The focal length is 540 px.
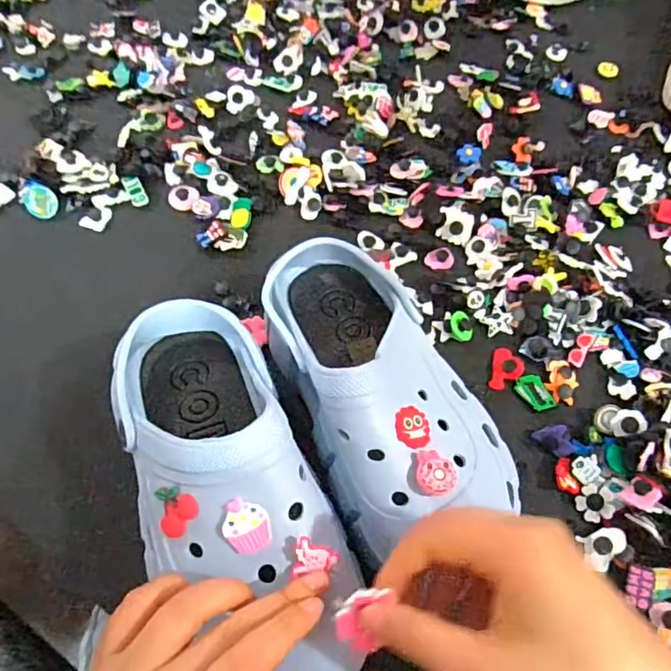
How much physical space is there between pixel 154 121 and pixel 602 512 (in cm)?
53.9

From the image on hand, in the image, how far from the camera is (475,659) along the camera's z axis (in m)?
0.186

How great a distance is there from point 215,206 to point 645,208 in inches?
15.57

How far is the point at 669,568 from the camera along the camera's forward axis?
31.6 cm

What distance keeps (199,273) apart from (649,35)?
2.066ft

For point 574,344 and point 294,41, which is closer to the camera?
point 574,344

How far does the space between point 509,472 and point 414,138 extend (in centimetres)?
38.0

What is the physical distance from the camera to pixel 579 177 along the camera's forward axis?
1.769ft

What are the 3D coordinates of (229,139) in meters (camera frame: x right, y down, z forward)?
(-0.101, -0.188, 0.576)

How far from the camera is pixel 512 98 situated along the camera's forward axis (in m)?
0.607

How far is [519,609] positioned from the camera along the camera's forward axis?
7.22 inches

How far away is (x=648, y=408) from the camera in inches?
14.68

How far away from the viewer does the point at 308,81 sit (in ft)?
2.043

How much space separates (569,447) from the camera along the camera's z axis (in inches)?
14.44

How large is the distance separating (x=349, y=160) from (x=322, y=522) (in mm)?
378

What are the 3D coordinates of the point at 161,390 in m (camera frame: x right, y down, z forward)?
(-0.107, 0.037, 0.347)

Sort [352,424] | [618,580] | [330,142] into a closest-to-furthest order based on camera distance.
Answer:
[352,424] < [618,580] < [330,142]

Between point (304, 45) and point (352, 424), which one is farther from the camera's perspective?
point (304, 45)

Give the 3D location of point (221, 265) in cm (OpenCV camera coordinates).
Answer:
(-9.4, -5.5, 47.9)

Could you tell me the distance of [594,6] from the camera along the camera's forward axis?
73.3 cm

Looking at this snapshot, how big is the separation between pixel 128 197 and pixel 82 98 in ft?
0.499

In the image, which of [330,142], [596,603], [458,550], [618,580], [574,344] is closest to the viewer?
[596,603]
